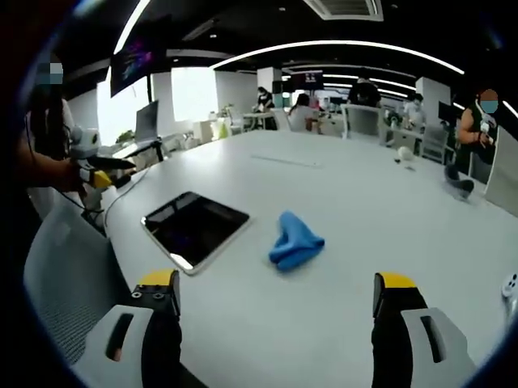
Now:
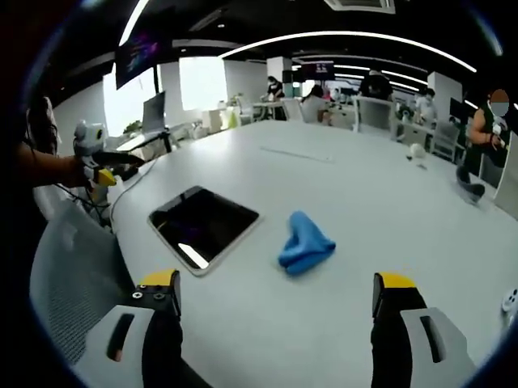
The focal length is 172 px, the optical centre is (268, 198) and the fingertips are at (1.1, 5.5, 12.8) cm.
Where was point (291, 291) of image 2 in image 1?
[282, 288]
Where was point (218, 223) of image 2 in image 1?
[210, 225]
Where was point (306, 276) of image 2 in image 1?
[296, 272]
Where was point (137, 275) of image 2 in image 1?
[133, 277]
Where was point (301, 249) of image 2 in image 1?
[291, 245]
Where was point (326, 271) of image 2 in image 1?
[316, 268]
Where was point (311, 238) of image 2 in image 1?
[300, 236]
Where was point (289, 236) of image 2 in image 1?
[279, 235]
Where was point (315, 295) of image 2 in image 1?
[306, 290]
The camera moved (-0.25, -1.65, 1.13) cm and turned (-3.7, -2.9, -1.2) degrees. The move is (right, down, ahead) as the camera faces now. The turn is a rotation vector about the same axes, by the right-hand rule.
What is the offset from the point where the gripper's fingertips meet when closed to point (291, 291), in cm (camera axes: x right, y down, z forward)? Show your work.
In image 1: (282, 288)
Lens distortion: too large to triangulate
Estimated depth: about 19.3 cm
Right of the camera: about 3.0 cm
Down from the camera: about 11.8 cm
From the fingertips = (right, down, depth) - fingertips = (3.0, 11.8, 19.3) - (1.1, 5.5, 12.8) = (1.9, 6.3, 6.5) cm
Is that point where the fingertips would close? no
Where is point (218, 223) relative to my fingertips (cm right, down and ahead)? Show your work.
In image 1: (210, 225)
Lens distortion: too large to triangulate
Estimated depth: about 30.1 cm
Right of the camera: about -8.9 cm
Down from the camera: about 4.6 cm
From the fingertips = (right, down, depth) - fingertips = (-8.9, 4.6, 30.1) - (1.1, 5.5, 12.8) = (-10.0, -0.9, 17.3) cm
Is that point where the fingertips would close? no
